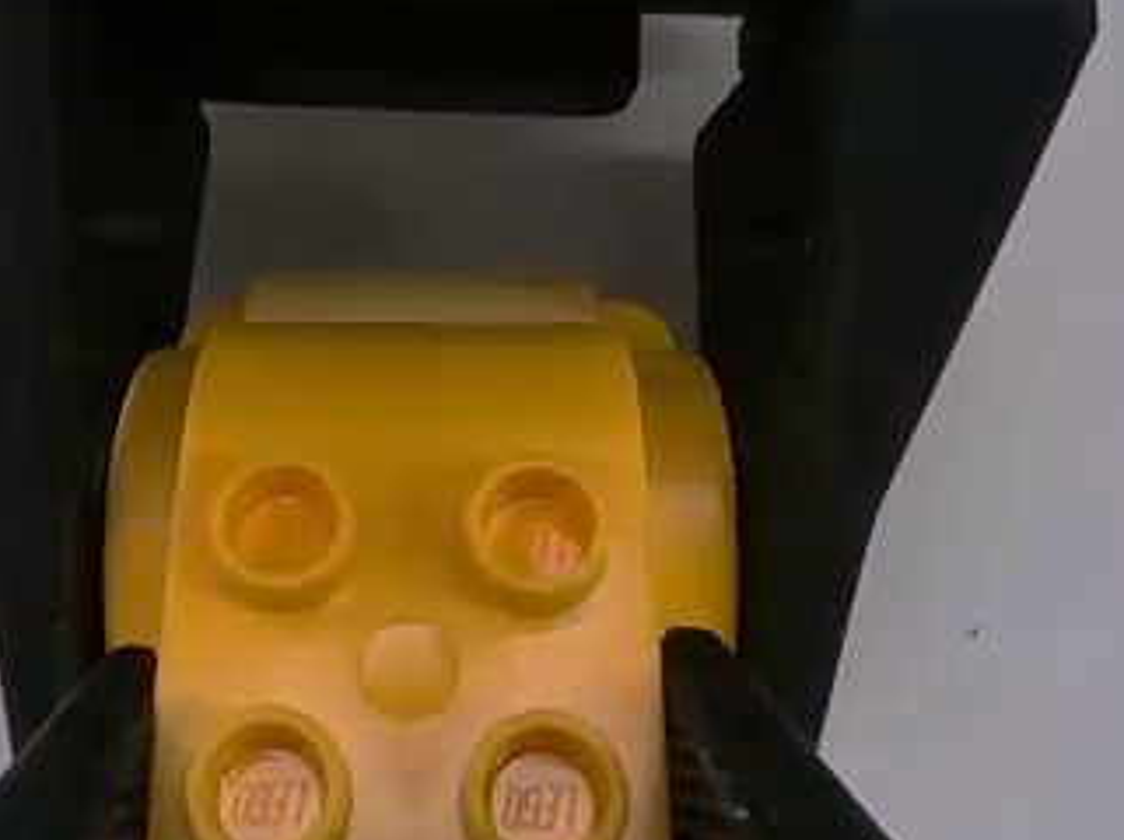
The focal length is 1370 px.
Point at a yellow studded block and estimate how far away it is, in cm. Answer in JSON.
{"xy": [407, 579], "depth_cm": 9.2}
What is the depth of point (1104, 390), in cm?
15.6
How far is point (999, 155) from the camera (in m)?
0.097
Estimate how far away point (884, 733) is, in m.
0.137
